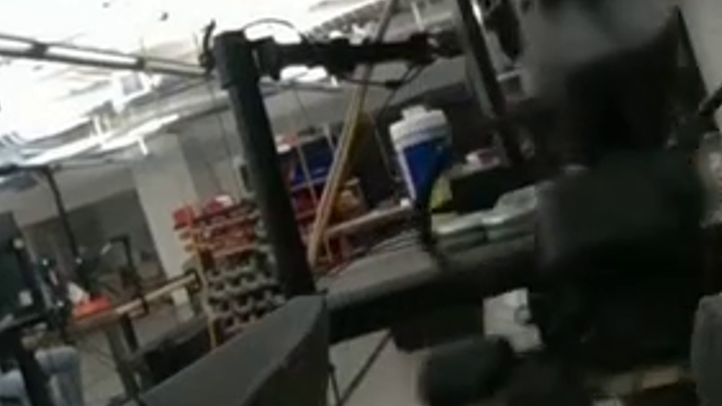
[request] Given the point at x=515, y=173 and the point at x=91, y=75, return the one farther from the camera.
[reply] The point at x=91, y=75, I'd say.
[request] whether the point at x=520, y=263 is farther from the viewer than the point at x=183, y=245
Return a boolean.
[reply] false
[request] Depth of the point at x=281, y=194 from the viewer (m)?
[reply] It's about 1.22 m away.
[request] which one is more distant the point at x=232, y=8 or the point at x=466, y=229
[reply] The point at x=232, y=8.
